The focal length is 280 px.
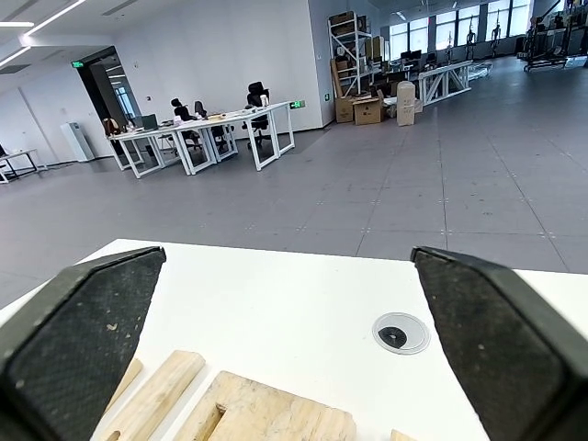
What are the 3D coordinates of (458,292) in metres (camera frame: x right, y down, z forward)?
(0.043, 0.014, 0.071)

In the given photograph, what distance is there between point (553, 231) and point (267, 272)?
1820 mm

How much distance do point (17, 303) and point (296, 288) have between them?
0.534 meters

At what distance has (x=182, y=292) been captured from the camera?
455 millimetres

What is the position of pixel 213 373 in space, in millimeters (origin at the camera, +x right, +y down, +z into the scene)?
(-85, 150, 312)

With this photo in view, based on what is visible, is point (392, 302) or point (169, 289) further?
point (169, 289)

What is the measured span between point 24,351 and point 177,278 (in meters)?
0.472

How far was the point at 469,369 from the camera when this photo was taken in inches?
2.65

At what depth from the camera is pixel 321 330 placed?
1.098ft

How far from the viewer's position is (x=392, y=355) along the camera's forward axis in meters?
0.290

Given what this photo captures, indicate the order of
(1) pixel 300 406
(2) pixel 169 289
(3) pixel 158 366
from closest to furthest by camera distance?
(1) pixel 300 406 < (3) pixel 158 366 < (2) pixel 169 289

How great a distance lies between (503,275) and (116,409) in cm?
36.8

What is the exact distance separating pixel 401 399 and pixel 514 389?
0.771 feet

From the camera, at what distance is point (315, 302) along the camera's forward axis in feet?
1.235

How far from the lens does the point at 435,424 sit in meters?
0.229

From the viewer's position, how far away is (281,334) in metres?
0.341

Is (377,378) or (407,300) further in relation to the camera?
(407,300)

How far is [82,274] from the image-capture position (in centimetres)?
6.3

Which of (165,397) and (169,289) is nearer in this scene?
(165,397)

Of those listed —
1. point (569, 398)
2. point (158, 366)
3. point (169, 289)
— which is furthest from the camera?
point (169, 289)

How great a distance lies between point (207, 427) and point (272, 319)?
0.475 ft

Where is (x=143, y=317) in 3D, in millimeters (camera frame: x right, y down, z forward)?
(-43, 23, 83)

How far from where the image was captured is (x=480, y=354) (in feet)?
0.209
